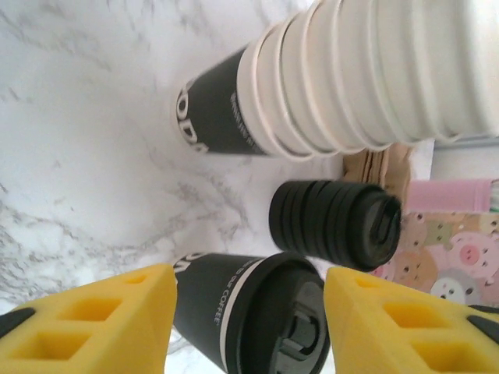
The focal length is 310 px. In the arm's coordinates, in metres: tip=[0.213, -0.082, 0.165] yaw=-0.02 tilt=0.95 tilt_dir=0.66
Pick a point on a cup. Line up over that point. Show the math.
Cup: pixel (250, 312)
Spot straight below the gripper: (78, 231)
Error right in the picture: about 0.050 m
Error up in the picture: about -0.036 m
Picture right, in the arm's axes = (cos(yaw), sin(yaw)) = (cos(-0.02), sin(-0.02)) = (1.000, -0.020)
Picture up, in the arm's axes = (-sin(yaw), cos(yaw)) = (0.020, 1.000)
Move = error right * picture right + error up * picture up = 0.050 * (1.000, -0.020) + (-0.036) * (0.020, 1.000) = (0.049, -0.037) m
Goal = tip + move = (0.213, -0.082) + (0.049, -0.037) = (0.262, -0.119) m
Distance to move = sqrt(0.049^2 + (-0.037)^2) = 0.061 m
Lined up to begin with (within 0.02 m)? 0.061 >= 0.02, so no
